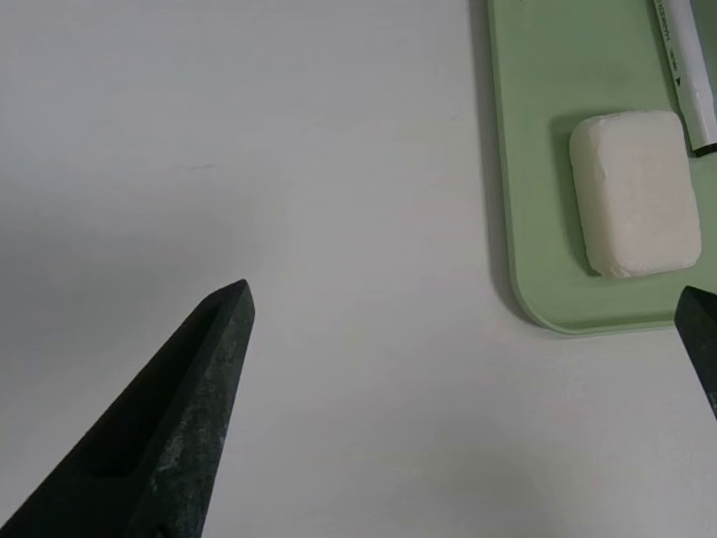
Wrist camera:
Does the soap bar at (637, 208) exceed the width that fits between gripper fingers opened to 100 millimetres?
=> No
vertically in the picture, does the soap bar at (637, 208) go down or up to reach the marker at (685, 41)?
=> Up
